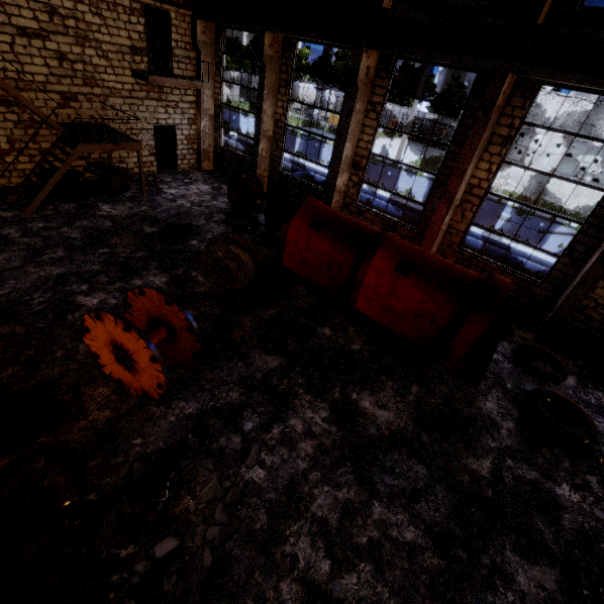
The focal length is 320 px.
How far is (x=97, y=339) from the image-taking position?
5894 mm

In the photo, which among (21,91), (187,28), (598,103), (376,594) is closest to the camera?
(376,594)

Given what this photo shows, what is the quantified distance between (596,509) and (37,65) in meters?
20.1

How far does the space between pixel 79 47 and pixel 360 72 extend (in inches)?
413

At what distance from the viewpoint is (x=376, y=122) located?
11896mm

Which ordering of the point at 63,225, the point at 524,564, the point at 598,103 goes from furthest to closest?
the point at 598,103, the point at 63,225, the point at 524,564

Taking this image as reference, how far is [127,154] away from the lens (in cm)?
1518

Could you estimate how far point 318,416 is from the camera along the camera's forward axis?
22.4 feet

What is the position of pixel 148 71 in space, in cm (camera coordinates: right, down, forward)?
(-673, -1017, 1426)

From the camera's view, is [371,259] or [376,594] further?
[371,259]

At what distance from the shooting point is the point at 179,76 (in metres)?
15.0

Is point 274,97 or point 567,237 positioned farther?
point 567,237

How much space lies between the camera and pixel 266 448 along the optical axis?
19.3 ft

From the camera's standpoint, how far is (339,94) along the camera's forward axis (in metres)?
44.7

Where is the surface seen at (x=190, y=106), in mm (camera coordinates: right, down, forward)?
(-5613, -9844, 16285)

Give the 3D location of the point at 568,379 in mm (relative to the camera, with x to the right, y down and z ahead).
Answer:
(7593, 2199, 9154)

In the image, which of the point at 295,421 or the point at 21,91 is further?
the point at 21,91

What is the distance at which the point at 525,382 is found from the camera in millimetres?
8568

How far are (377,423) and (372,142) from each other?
10263 mm

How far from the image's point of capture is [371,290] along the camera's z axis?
916cm

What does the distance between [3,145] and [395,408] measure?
16.0 meters

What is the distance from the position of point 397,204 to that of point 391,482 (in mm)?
14198

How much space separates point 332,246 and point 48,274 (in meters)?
7.81
